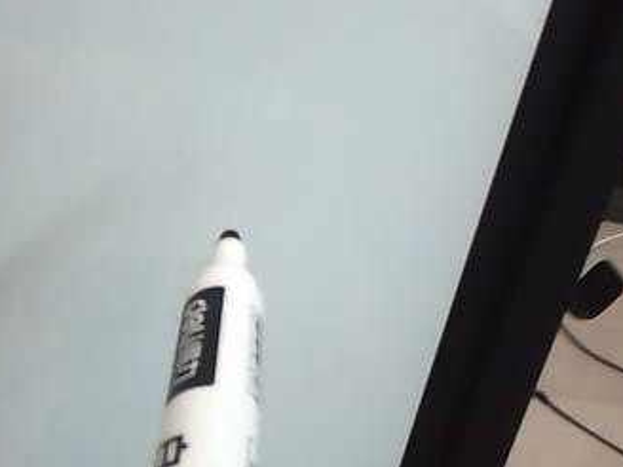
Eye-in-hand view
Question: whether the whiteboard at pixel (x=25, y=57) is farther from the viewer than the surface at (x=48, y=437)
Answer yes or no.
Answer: no

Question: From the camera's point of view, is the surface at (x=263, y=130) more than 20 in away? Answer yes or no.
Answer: no

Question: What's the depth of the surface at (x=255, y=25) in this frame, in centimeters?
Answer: 27.8 cm

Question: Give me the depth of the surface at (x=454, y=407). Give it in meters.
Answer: 0.349 m

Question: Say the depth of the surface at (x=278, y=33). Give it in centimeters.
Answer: 27.9 cm

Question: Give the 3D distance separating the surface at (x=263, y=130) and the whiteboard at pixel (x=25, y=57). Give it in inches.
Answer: 3.2 in

